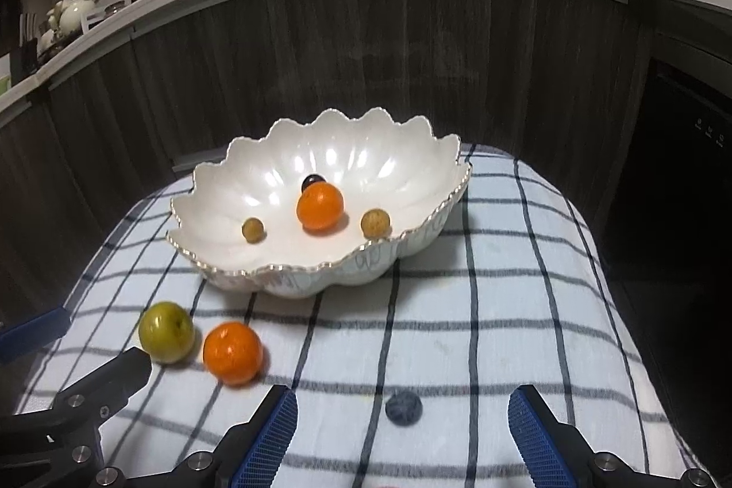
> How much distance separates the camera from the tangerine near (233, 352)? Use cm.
Roughly 21.3cm.
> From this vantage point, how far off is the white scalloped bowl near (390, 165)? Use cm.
Roughly 38.2cm.
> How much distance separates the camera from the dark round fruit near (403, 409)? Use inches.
Roughly 7.9in.
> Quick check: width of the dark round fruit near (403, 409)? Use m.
Roughly 0.022m.
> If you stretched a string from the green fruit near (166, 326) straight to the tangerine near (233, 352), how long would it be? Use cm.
Roughly 6.6cm.
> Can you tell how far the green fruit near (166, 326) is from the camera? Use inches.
Roughly 8.7in.
